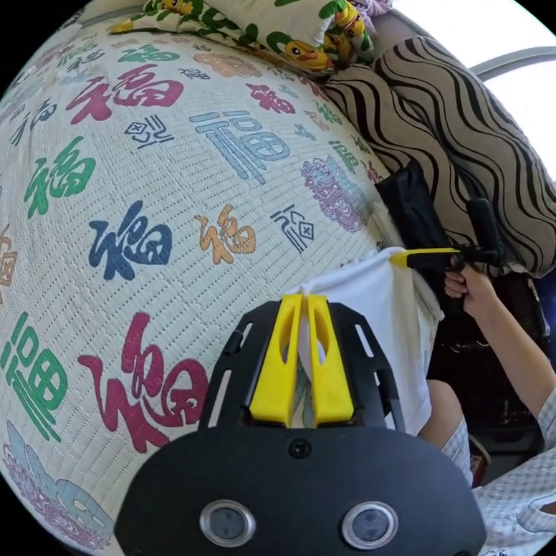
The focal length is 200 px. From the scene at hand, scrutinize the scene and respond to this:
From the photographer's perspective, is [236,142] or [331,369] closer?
[331,369]

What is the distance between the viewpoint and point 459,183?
1.479ft

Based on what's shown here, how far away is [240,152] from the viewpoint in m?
0.259

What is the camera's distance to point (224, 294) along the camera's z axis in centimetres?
19.7

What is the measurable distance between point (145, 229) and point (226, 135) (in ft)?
0.631

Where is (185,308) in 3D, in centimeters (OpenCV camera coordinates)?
(-8.5, 2.7, 17.5)

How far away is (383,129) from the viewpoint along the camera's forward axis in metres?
0.505

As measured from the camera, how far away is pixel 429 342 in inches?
15.56

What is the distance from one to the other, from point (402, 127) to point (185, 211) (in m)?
0.710

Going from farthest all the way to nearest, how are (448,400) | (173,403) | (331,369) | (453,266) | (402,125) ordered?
1. (402,125)
2. (448,400)
3. (453,266)
4. (173,403)
5. (331,369)

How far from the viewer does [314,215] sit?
0.964 ft

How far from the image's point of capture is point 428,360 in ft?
1.213

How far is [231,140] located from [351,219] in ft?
0.796

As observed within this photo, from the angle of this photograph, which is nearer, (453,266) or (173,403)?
(173,403)

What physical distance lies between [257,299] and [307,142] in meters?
0.340

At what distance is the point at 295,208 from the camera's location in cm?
27.9

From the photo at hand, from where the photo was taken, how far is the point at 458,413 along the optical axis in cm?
27.6

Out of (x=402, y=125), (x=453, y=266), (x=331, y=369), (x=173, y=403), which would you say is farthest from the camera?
(x=402, y=125)

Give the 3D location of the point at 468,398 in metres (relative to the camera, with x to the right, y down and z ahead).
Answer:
(0.573, 0.366, 0.357)

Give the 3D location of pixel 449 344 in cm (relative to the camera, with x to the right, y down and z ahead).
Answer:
(56.8, 21.8, 48.8)

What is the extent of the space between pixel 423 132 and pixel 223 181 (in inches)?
26.85

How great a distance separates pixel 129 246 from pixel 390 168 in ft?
2.440

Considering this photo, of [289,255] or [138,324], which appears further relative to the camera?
[289,255]
